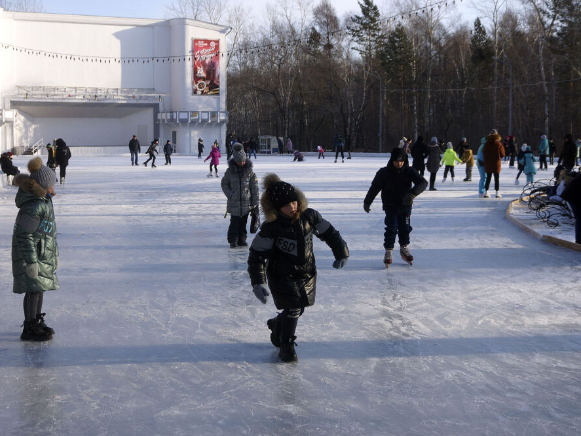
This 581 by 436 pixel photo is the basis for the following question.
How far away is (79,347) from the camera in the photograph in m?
5.09

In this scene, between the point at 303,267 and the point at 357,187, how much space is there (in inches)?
604

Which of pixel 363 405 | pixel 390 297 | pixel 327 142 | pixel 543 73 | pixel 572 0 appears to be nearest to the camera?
pixel 363 405

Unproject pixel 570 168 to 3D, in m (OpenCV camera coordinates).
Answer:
(6.69, -1.19, 17.21)

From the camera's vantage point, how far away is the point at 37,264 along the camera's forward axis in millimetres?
5033

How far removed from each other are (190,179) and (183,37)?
130 feet

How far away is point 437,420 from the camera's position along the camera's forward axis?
12.3ft

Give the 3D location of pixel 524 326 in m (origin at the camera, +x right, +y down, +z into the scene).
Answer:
(1.86, 0.87, 5.72)

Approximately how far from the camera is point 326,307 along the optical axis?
6.36 meters

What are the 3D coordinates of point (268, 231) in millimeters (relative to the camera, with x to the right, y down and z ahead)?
(-136, 87, 4527)

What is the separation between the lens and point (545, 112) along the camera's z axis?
43428 millimetres

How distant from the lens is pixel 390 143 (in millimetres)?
64666

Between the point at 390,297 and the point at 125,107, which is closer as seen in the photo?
the point at 390,297

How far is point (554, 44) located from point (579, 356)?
4408cm

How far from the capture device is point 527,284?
7.42m

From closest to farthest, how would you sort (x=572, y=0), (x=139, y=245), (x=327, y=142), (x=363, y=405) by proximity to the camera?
(x=363, y=405) < (x=139, y=245) < (x=572, y=0) < (x=327, y=142)

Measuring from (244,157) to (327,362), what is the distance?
16.8 ft

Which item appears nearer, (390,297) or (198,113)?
(390,297)

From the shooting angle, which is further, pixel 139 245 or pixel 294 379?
pixel 139 245

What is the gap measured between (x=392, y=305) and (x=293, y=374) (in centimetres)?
214

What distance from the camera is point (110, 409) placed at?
12.8ft

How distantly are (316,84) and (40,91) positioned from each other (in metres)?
23.5

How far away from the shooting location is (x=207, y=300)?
21.7 feet
